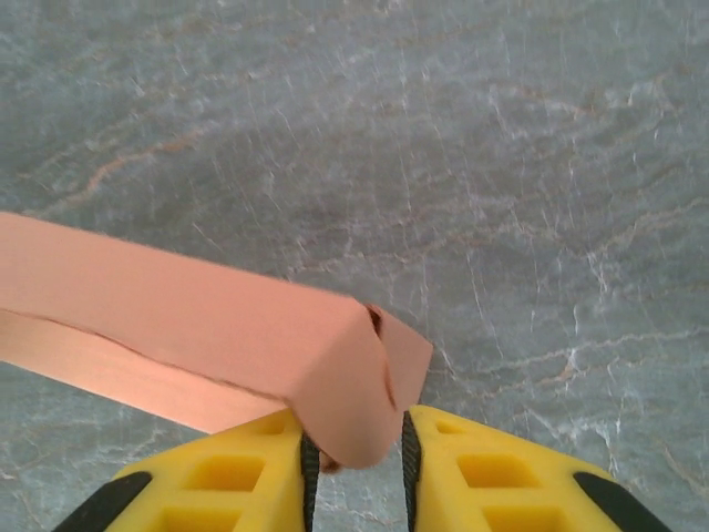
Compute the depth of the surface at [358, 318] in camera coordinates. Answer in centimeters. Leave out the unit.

9.6

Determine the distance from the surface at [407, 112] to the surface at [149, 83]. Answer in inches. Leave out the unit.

7.1

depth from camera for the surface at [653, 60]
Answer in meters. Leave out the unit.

0.207

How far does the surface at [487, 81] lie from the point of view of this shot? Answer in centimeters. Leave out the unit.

22.6

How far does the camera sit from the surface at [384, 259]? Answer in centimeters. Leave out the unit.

21.9

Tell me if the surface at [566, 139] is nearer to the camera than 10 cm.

no

